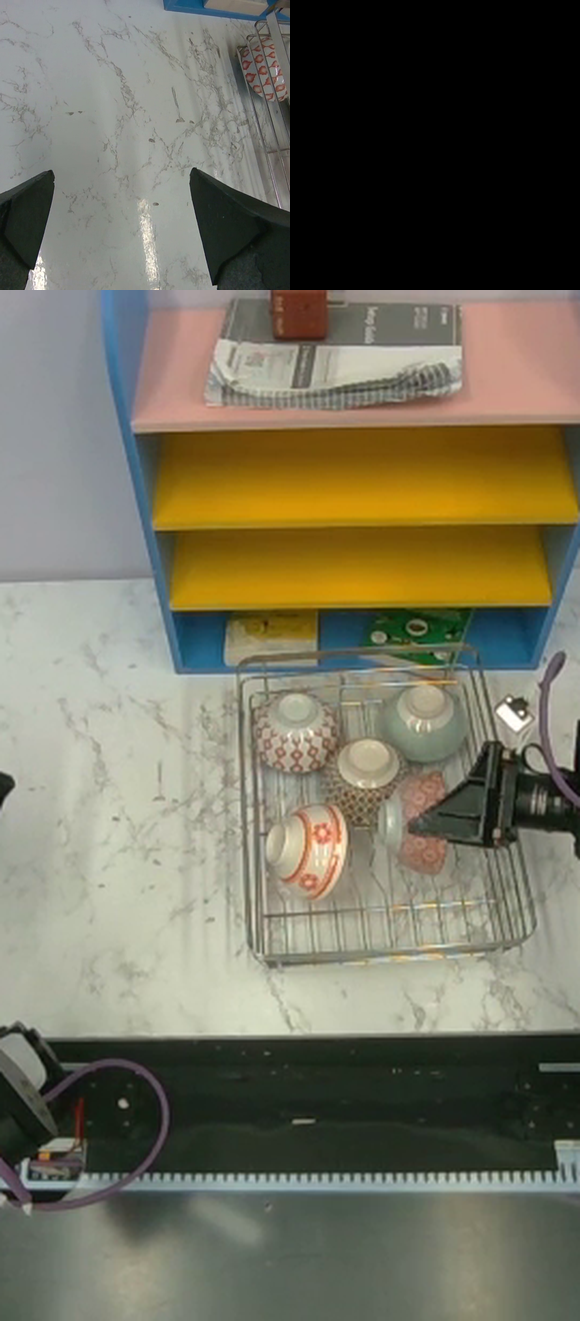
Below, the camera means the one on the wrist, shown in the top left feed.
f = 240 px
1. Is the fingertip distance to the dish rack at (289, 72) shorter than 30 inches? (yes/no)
Yes
